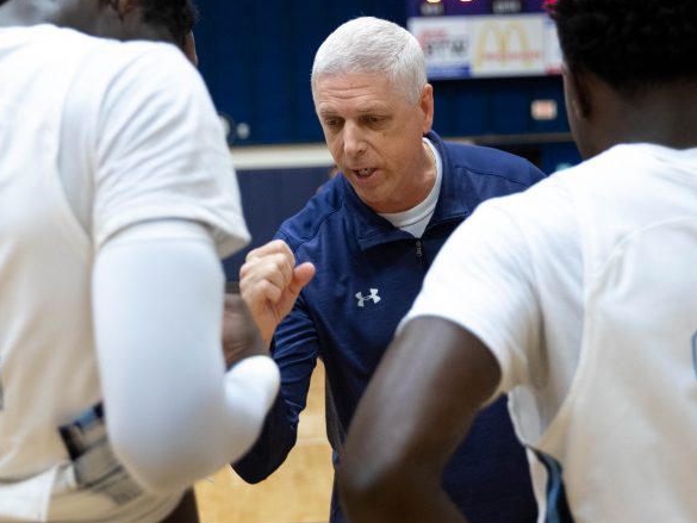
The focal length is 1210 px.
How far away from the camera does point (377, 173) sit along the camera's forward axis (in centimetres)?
276

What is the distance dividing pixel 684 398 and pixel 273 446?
1.13 meters

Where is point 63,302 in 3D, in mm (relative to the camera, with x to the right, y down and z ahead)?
(-327, 46, 1396)

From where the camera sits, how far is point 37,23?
1575mm

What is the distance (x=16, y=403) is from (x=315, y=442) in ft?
22.9

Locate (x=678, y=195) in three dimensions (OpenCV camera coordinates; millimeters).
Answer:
(393, -78, 1433)

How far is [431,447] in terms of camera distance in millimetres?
1352

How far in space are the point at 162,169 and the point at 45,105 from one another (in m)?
0.18

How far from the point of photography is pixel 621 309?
1383mm

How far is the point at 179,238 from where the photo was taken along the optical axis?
1.31 metres

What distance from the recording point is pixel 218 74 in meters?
12.4

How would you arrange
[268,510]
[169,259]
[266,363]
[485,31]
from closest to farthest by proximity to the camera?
[169,259] < [266,363] < [268,510] < [485,31]

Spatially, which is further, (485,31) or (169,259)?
(485,31)

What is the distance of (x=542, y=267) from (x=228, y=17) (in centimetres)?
1139

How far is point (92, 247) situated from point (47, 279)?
0.06 m

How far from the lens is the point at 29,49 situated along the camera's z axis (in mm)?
1478

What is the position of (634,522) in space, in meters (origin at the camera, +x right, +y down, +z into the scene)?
(0.33, 0.30, 1.41)

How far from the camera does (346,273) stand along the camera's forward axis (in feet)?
9.01

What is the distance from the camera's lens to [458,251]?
1422mm

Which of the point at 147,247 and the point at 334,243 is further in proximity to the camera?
the point at 334,243

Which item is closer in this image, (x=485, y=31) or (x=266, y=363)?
(x=266, y=363)

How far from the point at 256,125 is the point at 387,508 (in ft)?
36.8

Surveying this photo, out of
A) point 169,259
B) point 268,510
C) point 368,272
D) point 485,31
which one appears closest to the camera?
point 169,259
